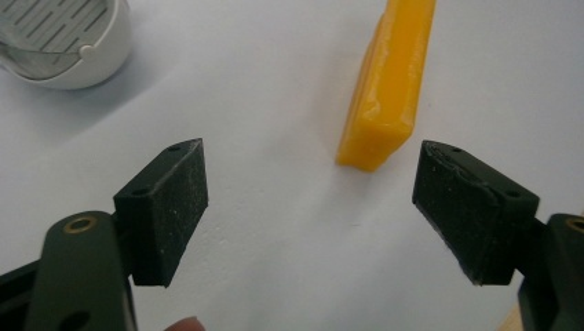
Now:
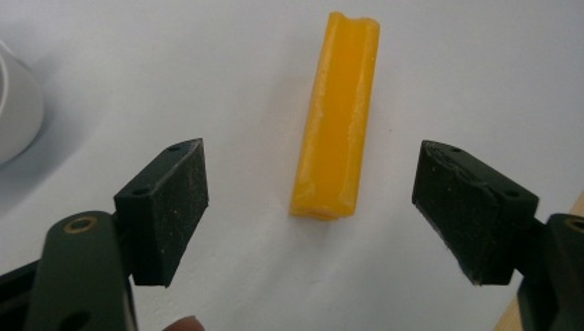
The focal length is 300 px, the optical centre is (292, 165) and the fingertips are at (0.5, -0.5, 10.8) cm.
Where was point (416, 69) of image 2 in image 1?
[454, 59]
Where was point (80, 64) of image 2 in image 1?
[162, 21]
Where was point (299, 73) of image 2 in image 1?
[350, 50]
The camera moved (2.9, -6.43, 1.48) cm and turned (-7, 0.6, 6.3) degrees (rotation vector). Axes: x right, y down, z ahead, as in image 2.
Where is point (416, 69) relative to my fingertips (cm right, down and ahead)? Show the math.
Match in image 1: (454, 59)
Lens distortion: small
Without the rotation = (454, 59) rotated by (7, -0.6, -6.3) degrees = (444, -2)
Shift in y = -2 - 69 = -71 px
Pixels from centre = -2 - 165 = -167 px
Depth = (focal length * move down - pixels from centre * move ahead) / shift = (300 * (-6.43) - (-167) * 1.48) / (-71) = (-1929 - (-247.16)) / (-71) = -1681.84 / (-71) = 23.7 cm
Right of the camera = (x - centre x) * depth / focal length = (416 - 292) * 23.7 / 300 = 9.8 cm
Down from the camera = (y - centre y) * depth / focal length = (69 - 165) * 23.7 / 300 = -7.6 cm
Offset = (right, down, depth) - fingertips = (9.8, -7.6, 23.7) - (0.5, -0.5, 10.8) = (9.3, -7.1, 12.9) cm
Between the fingers? no
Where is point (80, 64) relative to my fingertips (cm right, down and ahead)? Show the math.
Match in image 1: (162, 21)
Lens distortion: small
Without the rotation = (162, 21) rotated by (7, -0.6, -6.3) degrees = (131, -11)
Shift in y = -11 - 64 = -75 px
Pixels from centre = -11 - 165 = -176 px
Depth = (focal length * move down - pixels from centre * move ahead) / shift = (300 * (-6.43) - (-176) * 1.48) / (-75) = (-1929 - (-260.48)) / (-75) = -1668.52 / (-75) = 22.2 cm
Right of the camera ~ -15.8 cm
Down from the camera ~ -7.6 cm
Offset = (right, down, depth) - fingertips = (-15.8, -7.6, 22.2) - (0.5, -0.5, 10.8) = (-16.3, -7.1, 11.4) cm
Between the fingers? no
